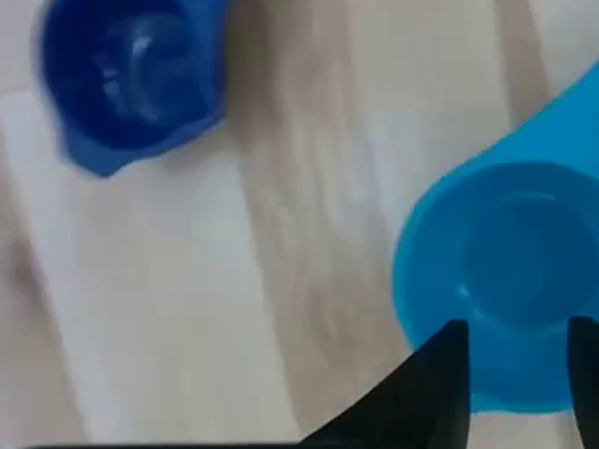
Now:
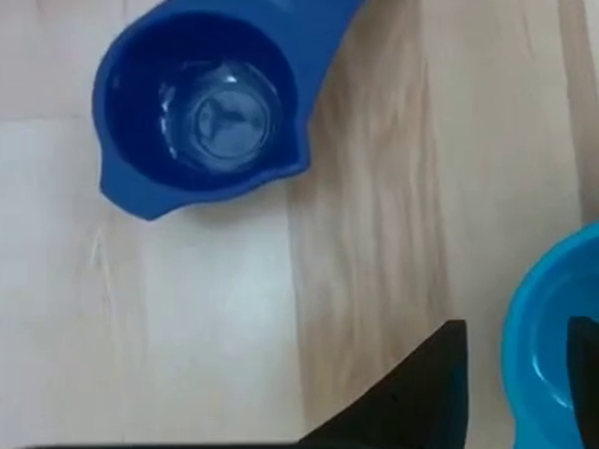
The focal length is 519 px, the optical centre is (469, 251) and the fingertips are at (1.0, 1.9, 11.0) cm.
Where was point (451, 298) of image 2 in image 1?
[385, 218]
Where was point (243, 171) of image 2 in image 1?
[174, 123]
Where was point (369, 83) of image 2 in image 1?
[285, 10]
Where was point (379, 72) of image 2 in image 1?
out of view
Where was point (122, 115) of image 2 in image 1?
[69, 87]
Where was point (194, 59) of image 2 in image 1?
[116, 22]
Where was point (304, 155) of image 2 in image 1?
[214, 107]
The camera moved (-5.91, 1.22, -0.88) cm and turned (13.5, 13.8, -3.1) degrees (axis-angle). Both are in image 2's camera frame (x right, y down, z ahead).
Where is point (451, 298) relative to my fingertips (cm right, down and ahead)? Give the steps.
Match in image 1: (385, 218)
Lens distortion: small
Corrected for the turn = (385, 218) rotated by (-13.5, -13.8, 3.1) degrees = (245, 335)
Parallax in x = 245 - 451 = -206 px
Pixels from centre = 245 - 469 = -224 px
Depth = (focal length * move right - pixels from centre * move ahead) / parallax = (519 * (-5.91) - (-224) * (-0.88)) / (-206) = (-3067.29 - 197.12) / (-206) = -3264.41 / (-206) = 15.8 cm
Right of the camera = (x - centre x) * depth / focal length = (451 - 469) * 15.8 / 519 = -0.5 cm
Down from the camera = (y - centre y) * depth / focal length = (298 - 251) * 15.8 / 519 = 1.4 cm
From the fingertips = (right, down, depth) - fingertips = (-0.5, 1.4, 15.8) - (1.0, 1.9, 11.0) = (-1.5, -0.5, 4.8) cm
Would the fingertips close on that exact spot? no
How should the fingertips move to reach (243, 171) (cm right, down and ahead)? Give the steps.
Match in image 1: (174, 123)
Lens distortion: small
Corrected for the turn = (174, 123) rotated by (-13.5, -13.8, 3.1) degrees = (0, 215)
Parallax in x = 0 - 243 = -243 px
Pixels from centre = 0 - 469 = -469 px
Depth = (focal length * move right - pixels from centre * move ahead) / parallax = (519 * (-5.91) - (-469) * (-0.88)) / (-243) = (-3067.29 - 412.72) / (-243) = -3480.01 / (-243) = 14.3 cm
Right of the camera = (x - centre x) * depth / focal length = (243 - 469) * 14.3 / 519 = -6.2 cm
Down from the camera = (y - centre y) * depth / focal length = (171 - 251) * 14.3 / 519 = -2.2 cm
From the fingertips = (right, down, depth) - fingertips = (-6.2, -2.2, 14.3) - (1.0, 1.9, 11.0) = (-7.2, -4.1, 3.3) cm
Would the fingertips close on that exact spot? no
